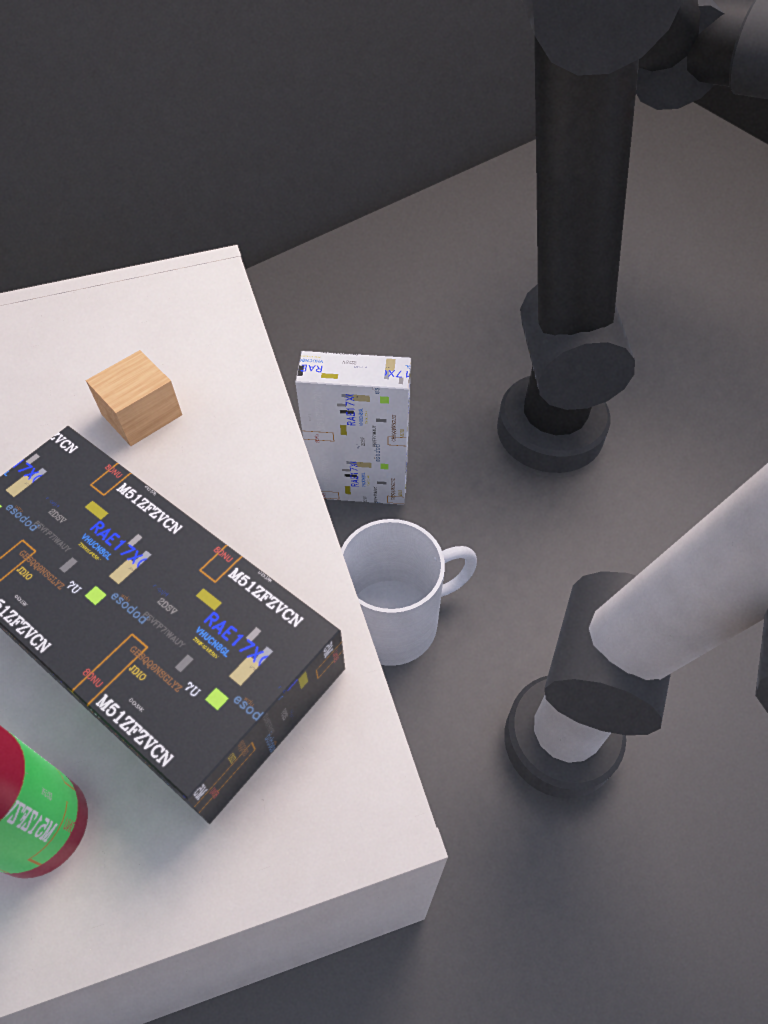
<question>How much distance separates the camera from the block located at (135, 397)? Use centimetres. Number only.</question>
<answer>46.2</answer>
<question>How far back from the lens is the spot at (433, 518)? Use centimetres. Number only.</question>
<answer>75.2</answer>
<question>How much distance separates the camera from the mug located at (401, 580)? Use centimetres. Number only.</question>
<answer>70.6</answer>
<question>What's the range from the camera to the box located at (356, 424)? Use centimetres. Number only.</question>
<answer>66.4</answer>
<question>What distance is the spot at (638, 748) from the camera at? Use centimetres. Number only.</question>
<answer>62.8</answer>
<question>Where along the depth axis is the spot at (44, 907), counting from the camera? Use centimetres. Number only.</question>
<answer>33.9</answer>
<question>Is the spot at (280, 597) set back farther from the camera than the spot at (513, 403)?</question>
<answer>no</answer>
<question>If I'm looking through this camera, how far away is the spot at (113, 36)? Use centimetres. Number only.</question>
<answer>70.4</answer>
